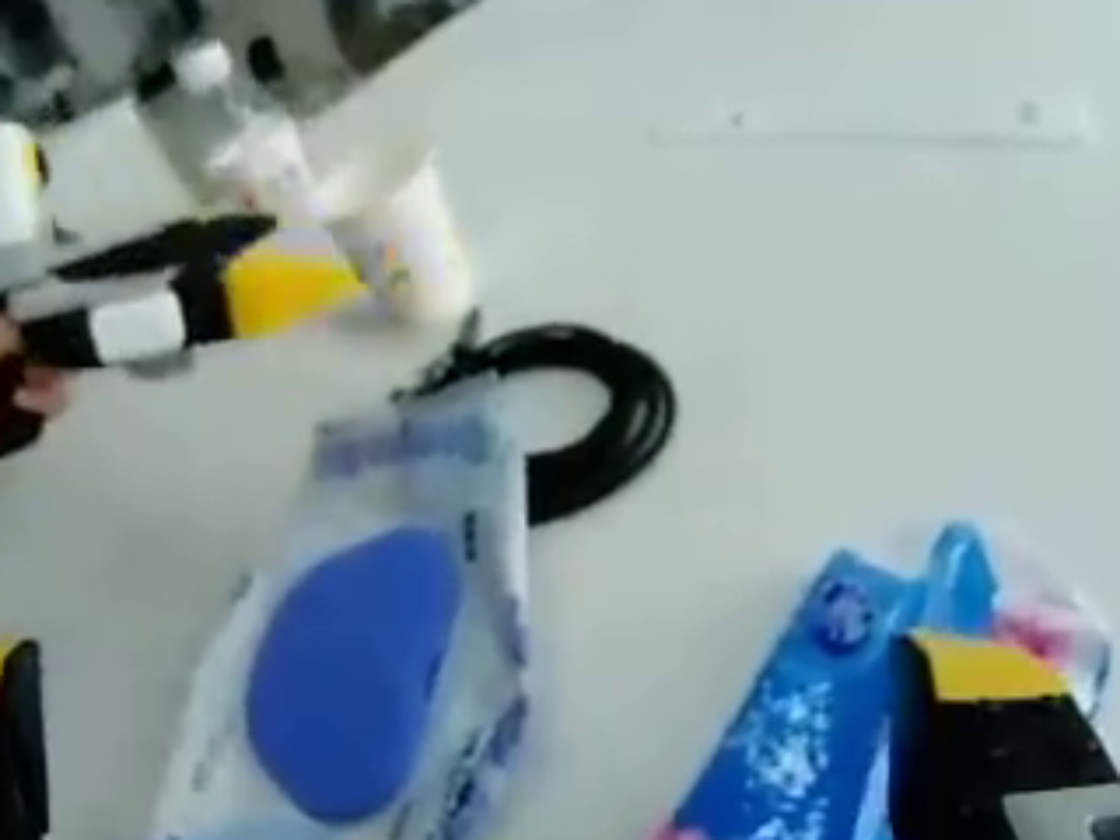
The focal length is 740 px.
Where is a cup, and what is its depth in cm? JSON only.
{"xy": [386, 215], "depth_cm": 36.4}
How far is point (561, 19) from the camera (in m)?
0.792
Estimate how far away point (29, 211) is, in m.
0.243
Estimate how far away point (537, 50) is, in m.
0.726
